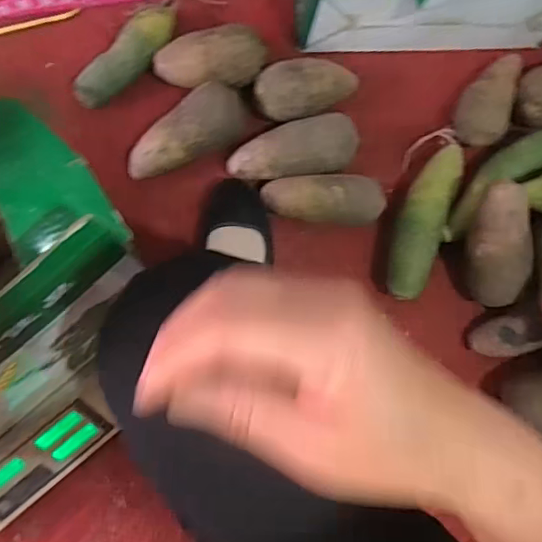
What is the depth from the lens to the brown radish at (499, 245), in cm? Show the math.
Opposite edges: (494, 184), (501, 307)
Actual size across the view ≈ 15.0 cm
Size in pixels = √((501 − 494)² + (307 − 184)²) = 123 px
Focal length ≈ 530 px
Depth = focal length × actual size ÷ size in pixels = 530 × 15.0 ÷ 123 = 64.6 cm
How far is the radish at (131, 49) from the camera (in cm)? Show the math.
Opposite edges: (175, 4), (82, 105)
Actual size across the view ≈ 18.4 cm
Size in pixels = √((175 − 82)² + (105 − 4)²) = 137 px
Depth = focal length × actual size ÷ size in pixels = 530 × 18.4 ÷ 137 = 71.2 cm
